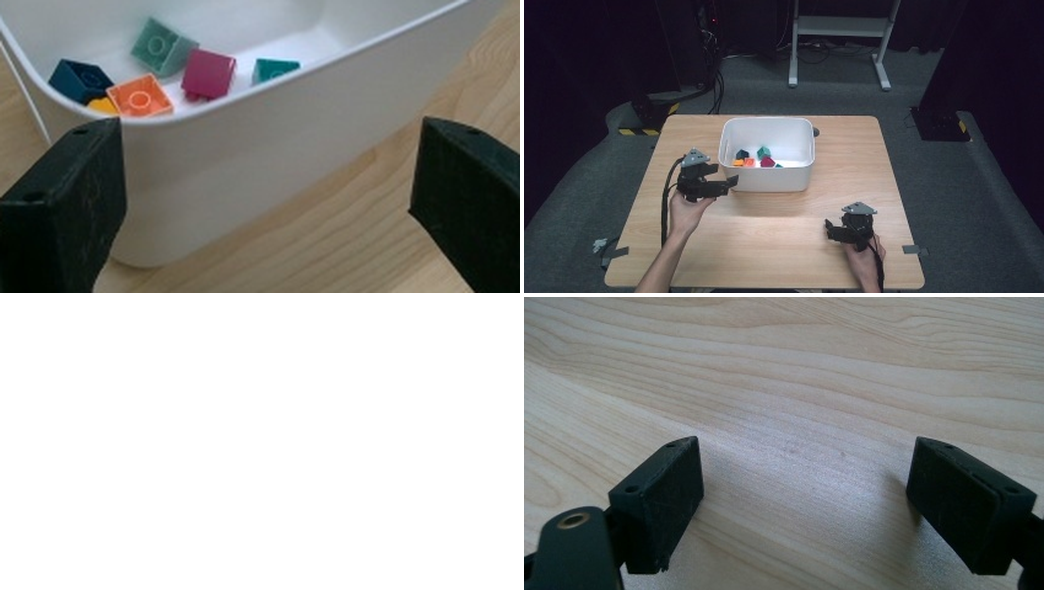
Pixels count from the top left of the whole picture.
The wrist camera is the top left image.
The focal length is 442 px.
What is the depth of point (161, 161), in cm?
13.9
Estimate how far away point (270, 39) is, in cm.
36.0
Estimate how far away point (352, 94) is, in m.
0.186
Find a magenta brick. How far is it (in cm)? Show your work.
Pixel: (208, 72)
Edge pixels: (185, 73), (229, 83)
Span in pixels = sqrt((229 - 185)**2 + (83 - 73)**2) = 45 px
Real span ~ 3.0 cm
Distance = focal length * real span / span in pixels = 442 * 3.0 / 45 = 29.5 cm
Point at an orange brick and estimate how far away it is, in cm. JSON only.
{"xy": [139, 96], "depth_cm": 27.8}
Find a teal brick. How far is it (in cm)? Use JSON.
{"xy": [163, 47], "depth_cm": 31.0}
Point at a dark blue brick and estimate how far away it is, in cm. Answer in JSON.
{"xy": [80, 80], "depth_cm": 27.6}
